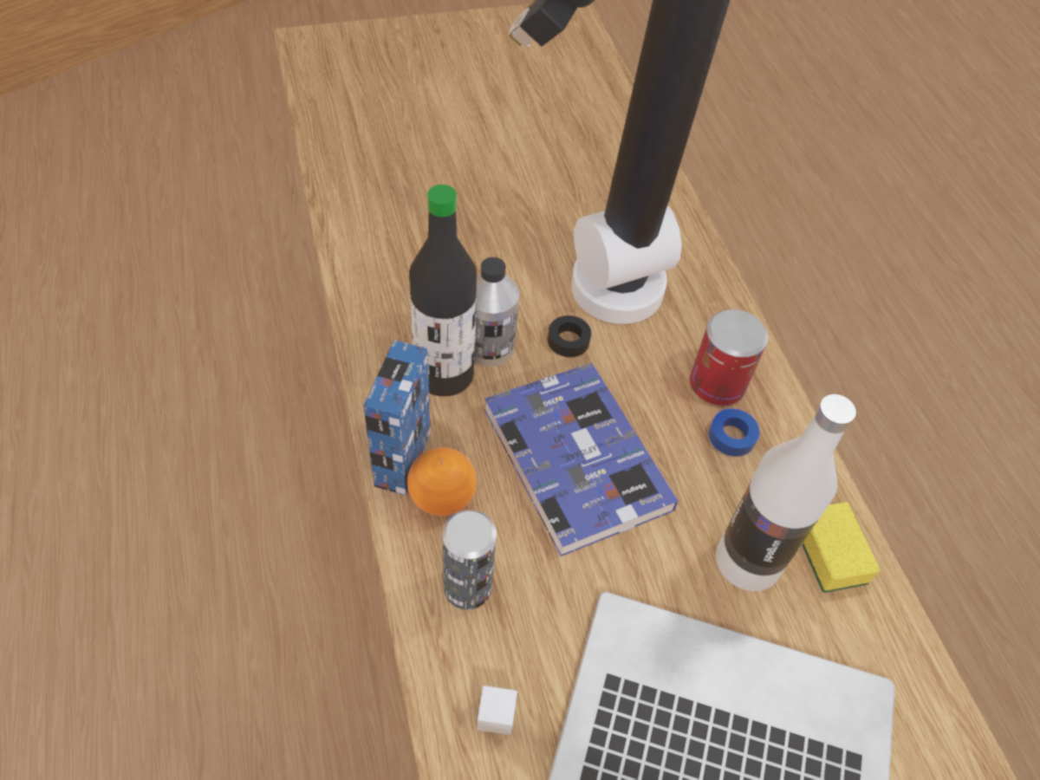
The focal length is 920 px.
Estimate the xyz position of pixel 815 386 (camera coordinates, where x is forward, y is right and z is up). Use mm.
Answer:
(2112, 681, 7)

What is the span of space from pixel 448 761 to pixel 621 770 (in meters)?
0.169

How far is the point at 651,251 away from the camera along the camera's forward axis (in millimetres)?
1168

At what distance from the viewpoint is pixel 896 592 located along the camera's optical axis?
3.389ft

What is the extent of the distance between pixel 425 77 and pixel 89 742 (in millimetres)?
1263

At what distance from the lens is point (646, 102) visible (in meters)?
0.981

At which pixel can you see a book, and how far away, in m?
(579, 458), 1.085 m

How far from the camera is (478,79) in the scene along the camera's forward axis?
60.84 inches

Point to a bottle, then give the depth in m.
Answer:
(444, 298), 1.007 m

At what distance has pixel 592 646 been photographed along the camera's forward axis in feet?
3.158

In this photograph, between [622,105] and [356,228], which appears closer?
[356,228]

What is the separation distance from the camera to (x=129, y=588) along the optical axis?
1731 mm

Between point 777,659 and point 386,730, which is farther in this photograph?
point 386,730

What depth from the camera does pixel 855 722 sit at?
932 millimetres

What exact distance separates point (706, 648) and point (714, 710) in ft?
0.210

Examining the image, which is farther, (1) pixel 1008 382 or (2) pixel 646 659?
(1) pixel 1008 382

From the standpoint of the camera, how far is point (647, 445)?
3.709 ft

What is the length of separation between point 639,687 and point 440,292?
465 millimetres

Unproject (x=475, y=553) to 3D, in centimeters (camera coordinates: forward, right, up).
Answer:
(88.5, -4.3, -15.7)
